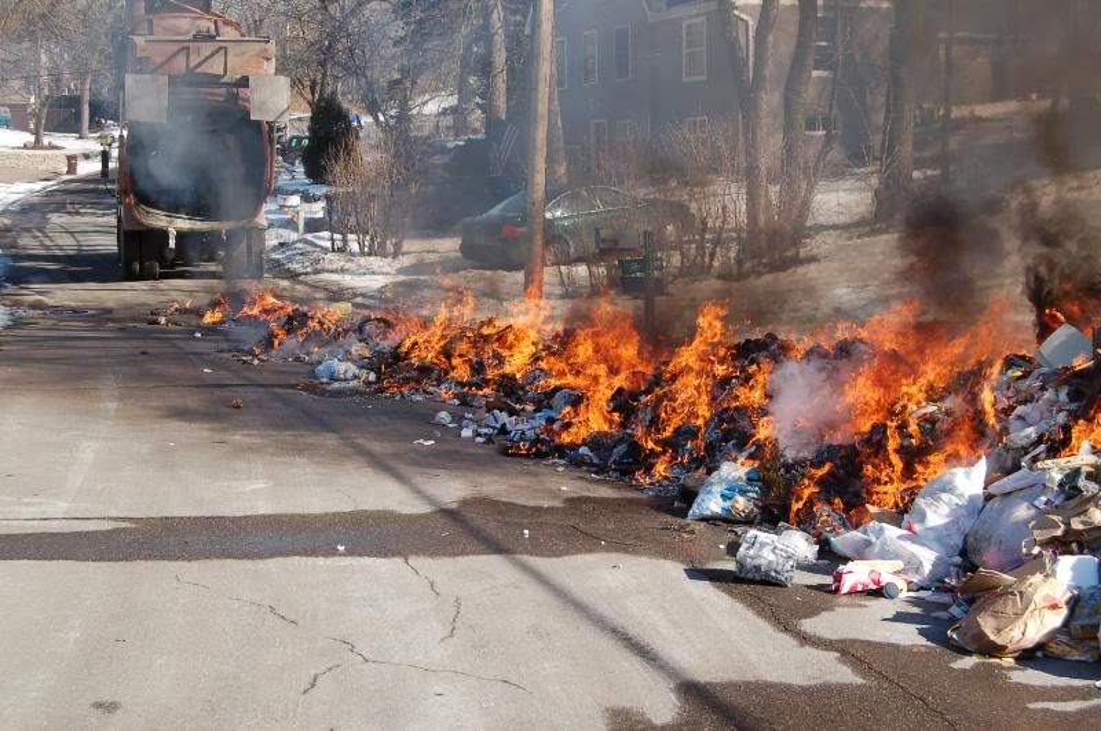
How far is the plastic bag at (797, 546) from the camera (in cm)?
705.7
